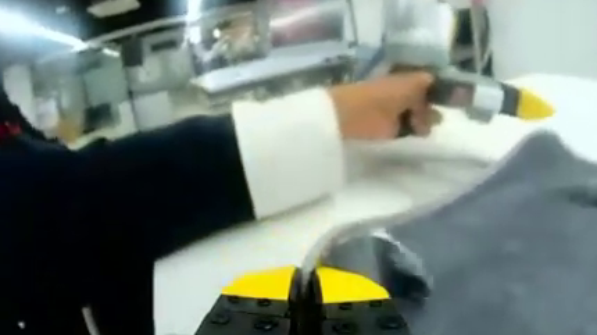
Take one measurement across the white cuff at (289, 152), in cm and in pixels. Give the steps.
True size ≈ 8.4 cm
Edge pixels: (242, 162), (341, 142)
Size in pixels = √((341 - 242)² + (162 - 142)²) = 101 px
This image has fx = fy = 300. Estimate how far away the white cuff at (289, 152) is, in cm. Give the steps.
Distance = focal length × true size / size in pixels = 300 × 8.4 / 101 = 25.0 cm
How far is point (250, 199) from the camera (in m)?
0.239
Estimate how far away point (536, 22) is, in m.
1.701
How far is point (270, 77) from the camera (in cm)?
43.8
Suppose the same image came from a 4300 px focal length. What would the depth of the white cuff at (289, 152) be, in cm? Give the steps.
Distance = focal length × true size / size in pixels = 4300 × 8.4 / 101 = 357.6 cm
